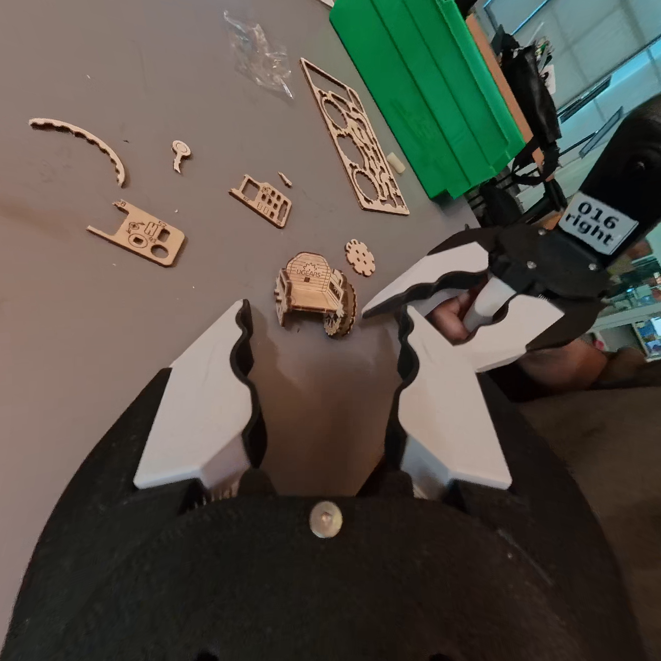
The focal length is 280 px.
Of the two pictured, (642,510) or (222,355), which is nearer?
(222,355)

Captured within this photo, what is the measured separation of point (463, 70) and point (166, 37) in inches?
11.41

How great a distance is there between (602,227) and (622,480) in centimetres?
17.4

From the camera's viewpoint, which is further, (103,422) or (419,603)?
(103,422)

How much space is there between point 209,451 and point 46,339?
3.33 inches

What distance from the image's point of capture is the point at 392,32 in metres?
0.320

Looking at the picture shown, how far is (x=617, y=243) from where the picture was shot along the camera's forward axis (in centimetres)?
17.4

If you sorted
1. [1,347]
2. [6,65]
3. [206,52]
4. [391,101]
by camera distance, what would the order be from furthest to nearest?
[391,101] > [206,52] > [6,65] > [1,347]

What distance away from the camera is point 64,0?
0.141 meters

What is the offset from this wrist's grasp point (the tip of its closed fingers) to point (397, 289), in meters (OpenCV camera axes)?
(0.042, -0.012, 0.022)

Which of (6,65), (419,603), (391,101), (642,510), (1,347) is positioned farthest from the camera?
(391,101)

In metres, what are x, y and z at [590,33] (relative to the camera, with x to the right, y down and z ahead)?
(4.019, -4.589, 4.286)

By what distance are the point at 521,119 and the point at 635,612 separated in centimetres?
159.5

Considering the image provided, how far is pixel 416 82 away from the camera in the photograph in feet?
1.077

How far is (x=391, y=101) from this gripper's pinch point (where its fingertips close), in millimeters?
354

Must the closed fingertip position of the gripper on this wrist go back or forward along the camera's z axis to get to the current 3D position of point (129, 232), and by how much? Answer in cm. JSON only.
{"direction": "back", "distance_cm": 2.8}

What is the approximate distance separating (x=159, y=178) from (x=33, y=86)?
5.4 cm

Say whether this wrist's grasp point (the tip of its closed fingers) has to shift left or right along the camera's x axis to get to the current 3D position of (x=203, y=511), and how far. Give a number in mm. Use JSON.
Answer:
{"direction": "left", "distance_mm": 23}

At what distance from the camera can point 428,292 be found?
0.183 metres

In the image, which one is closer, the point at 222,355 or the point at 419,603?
the point at 419,603

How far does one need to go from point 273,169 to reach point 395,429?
0.661 ft

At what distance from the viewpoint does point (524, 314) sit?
0.538 ft

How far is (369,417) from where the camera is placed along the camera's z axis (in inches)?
7.35

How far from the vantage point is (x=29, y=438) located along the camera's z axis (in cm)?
9.0

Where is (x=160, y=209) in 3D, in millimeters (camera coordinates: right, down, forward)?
(-86, -61, 140)

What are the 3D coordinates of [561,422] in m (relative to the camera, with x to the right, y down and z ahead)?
(0.209, 0.083, 0.251)

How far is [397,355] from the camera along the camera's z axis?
0.745 feet
